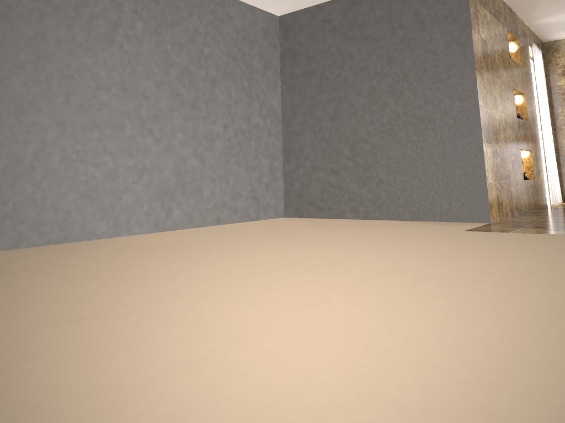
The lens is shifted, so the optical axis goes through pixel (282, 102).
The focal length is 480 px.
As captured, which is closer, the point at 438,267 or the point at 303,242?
the point at 438,267

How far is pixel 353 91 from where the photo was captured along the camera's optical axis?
5.25m

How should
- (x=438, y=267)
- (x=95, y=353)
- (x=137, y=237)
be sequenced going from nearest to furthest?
(x=95, y=353) → (x=438, y=267) → (x=137, y=237)

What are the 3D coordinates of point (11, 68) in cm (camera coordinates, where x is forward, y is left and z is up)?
(345, 196, 24)

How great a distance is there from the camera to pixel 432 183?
4.59 m

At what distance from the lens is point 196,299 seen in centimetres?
171

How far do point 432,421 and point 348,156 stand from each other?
4.42 metres

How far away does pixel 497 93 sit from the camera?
496cm

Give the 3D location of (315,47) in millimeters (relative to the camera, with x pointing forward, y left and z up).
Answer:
(5645, -389, 645)

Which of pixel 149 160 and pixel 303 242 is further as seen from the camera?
pixel 149 160

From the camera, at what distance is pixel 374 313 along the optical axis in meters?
1.47

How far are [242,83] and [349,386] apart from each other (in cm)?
452

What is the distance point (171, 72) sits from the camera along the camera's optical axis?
4588 millimetres

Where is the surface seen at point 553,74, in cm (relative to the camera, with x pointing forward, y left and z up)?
(745, -424, 44)

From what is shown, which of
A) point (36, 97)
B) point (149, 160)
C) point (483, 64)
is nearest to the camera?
point (36, 97)

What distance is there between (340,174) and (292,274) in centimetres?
316

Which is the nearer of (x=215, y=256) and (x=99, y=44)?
(x=215, y=256)

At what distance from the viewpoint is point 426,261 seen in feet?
7.70

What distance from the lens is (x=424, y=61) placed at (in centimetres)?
478

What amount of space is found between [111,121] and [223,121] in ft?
4.34

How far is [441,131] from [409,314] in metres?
3.37

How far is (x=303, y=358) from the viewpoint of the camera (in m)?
1.10

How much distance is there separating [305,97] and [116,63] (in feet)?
7.58
